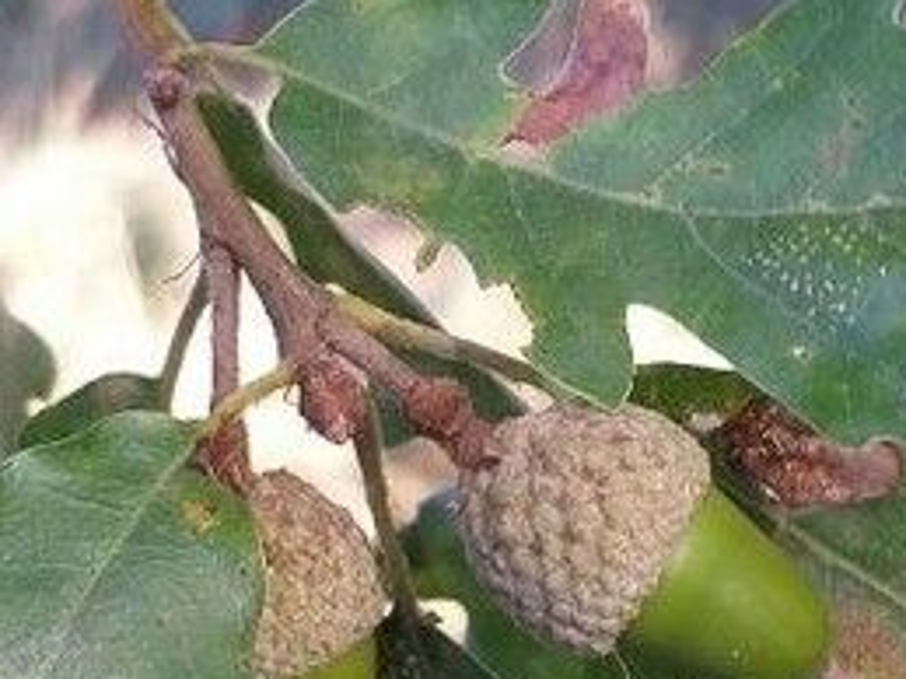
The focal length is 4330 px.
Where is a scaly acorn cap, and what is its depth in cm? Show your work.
Location: (582, 516)
Edge pixels: (512, 614), (655, 414)
Size in pixels = √((655 - 512)² + (614 - 414)²) = 246 px
Real size ≈ 1.5 cm
Depth = focal length × real size / size in pixels = 4330 × 1.5 / 246 = 26.4 cm
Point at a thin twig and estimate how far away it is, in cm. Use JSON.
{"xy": [162, 36], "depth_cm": 26.9}
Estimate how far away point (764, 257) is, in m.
0.256
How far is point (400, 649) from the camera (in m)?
0.277
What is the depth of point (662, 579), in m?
0.257
